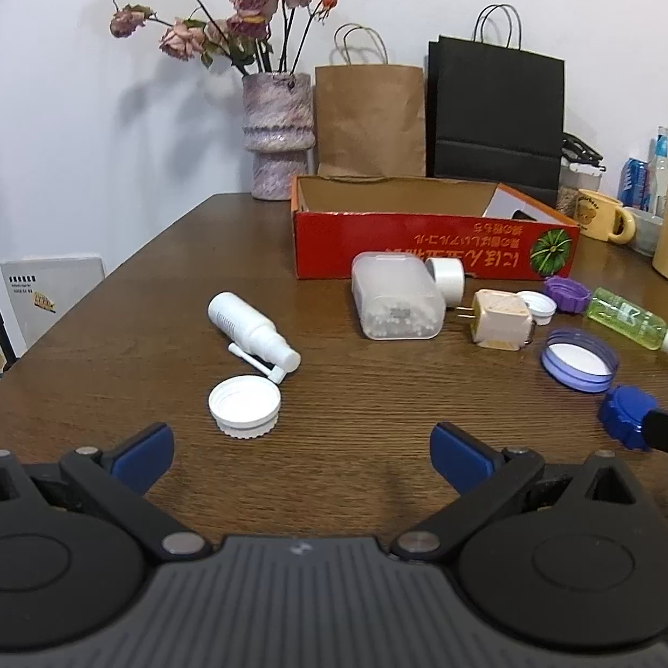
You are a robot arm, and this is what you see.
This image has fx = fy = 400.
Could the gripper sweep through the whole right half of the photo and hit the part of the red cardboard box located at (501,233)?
Yes

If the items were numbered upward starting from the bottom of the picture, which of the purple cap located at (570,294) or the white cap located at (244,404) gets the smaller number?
The white cap

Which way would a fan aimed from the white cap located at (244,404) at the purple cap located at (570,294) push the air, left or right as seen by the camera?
Right

